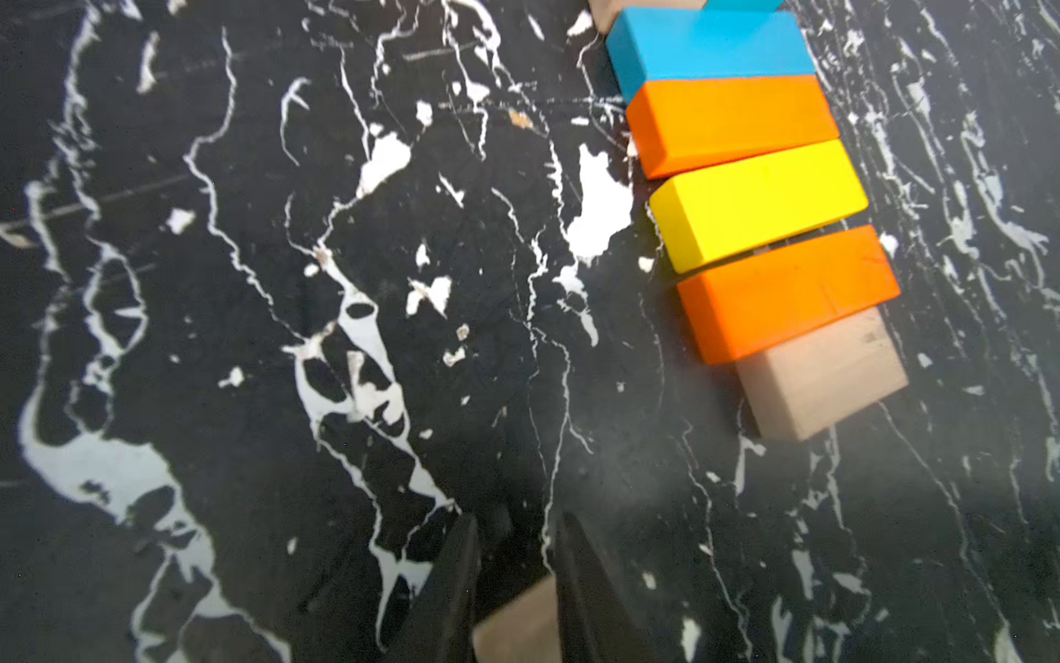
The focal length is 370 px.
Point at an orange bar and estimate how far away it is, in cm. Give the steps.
Location: (774, 295)
Endpoints: (775, 251), (804, 332)
Size in the image = sqrt((804 - 775)^2 + (332 - 251)^2) = 86 px
Real size ≈ 2.8 cm
Depth = focal length * real size / size in the image = 370 * 2.8 / 86 = 12.0 cm
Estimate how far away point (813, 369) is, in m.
0.126
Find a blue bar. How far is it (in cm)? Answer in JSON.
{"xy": [664, 45], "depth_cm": 13.9}
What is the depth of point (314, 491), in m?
0.094
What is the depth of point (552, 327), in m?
0.120
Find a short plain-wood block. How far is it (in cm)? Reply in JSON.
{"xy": [811, 380], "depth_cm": 12.5}
